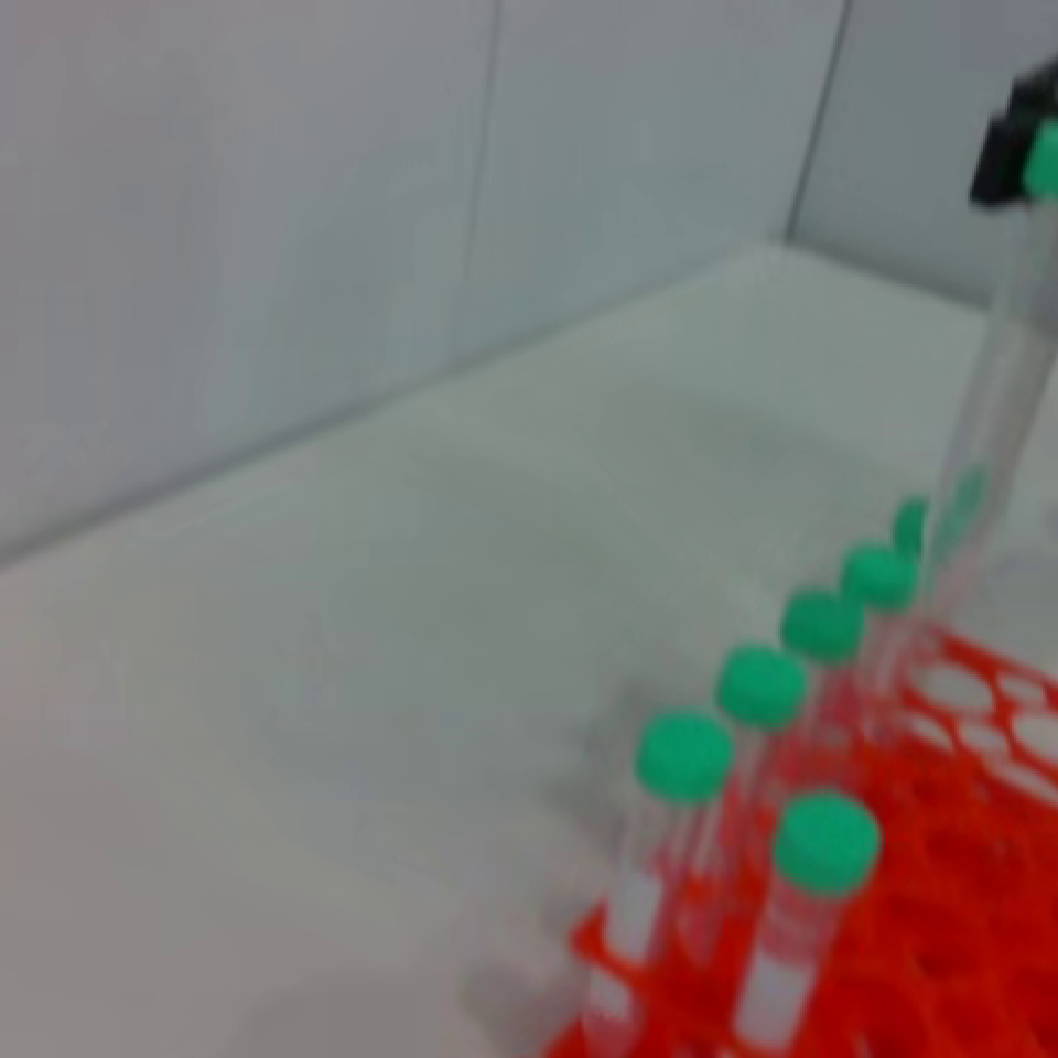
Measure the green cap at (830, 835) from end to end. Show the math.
True span ~ 2.1 cm
Opposite edges: (811, 893), (843, 797)
Apparent span = sqrt((843 - 811)**2 + (893 - 797)**2) = 101 px
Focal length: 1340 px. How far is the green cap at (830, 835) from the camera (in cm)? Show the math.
Depth = focal length * true span / apparent span = 1340 * 2.1 / 101 = 27.9 cm
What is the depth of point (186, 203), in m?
0.51
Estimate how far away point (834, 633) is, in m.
0.34
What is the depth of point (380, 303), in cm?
63.6
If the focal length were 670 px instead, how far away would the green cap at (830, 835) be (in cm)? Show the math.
Depth = focal length * true span / apparent span = 670 * 2.1 / 101 = 13.9 cm
